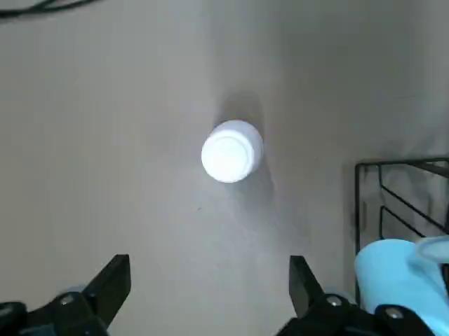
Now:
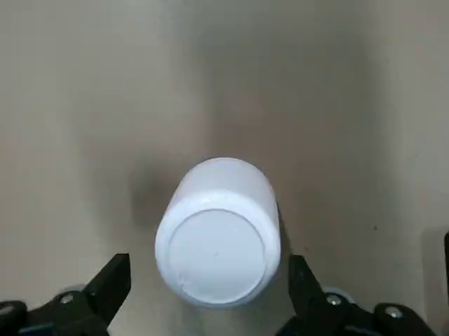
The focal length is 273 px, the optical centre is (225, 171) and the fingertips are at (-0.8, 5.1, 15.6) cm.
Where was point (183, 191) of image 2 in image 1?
[216, 130]
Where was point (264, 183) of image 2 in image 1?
[254, 129]
